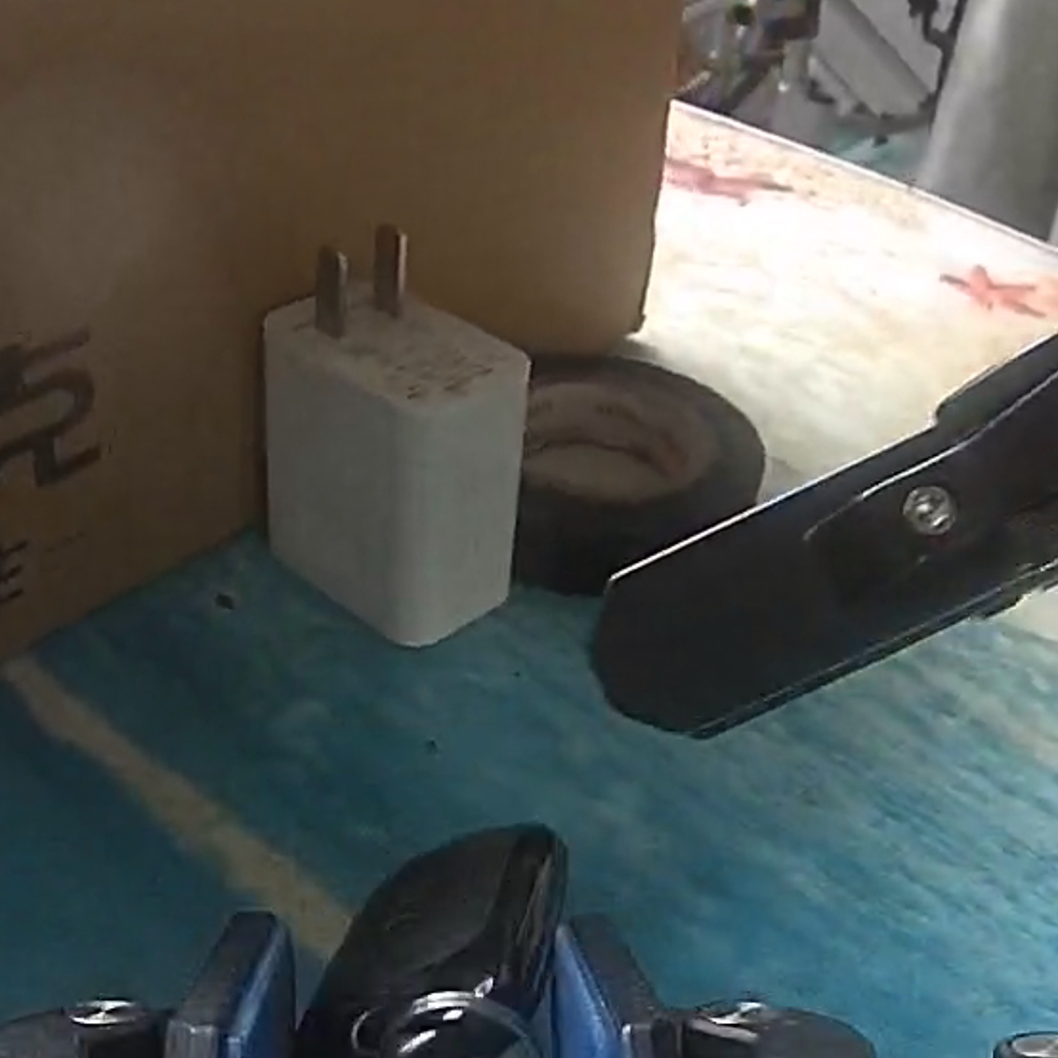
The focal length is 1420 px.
If one person said the black tape roll is left of the white charger and another said the white charger is left of the black tape roll, which claim would be wrong, the second claim or the first claim?
Answer: the first claim
Quick one: tapping the black tape roll to move it farther from the black key fob. right or left side, as seen in the image?
Answer: left
Suppose a person claims the black key fob is closer to the lens than the white charger. Is that person wrong or right?
Answer: right
Moving straight at a fixed speed, which of the black tape roll or the black key fob would take the camera more seconds to touch?
Answer: the black tape roll
